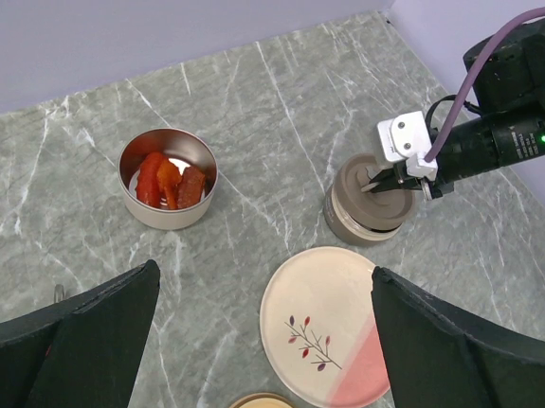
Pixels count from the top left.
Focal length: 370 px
How far forward is the food seen at <190, 188>, measured from the fingertips along where the gripper points? 25.9 cm
How far do I need to slide sideways to line up with the food seen at <190, 188>? left 11.0 cm
Determine the left-right offset of the plate seen at <317, 321> from the fingertips. right 5.3 cm
How far in the gripper's pointing direction does the plate seen at <317, 321> lie beyond the fingertips? 13.4 cm
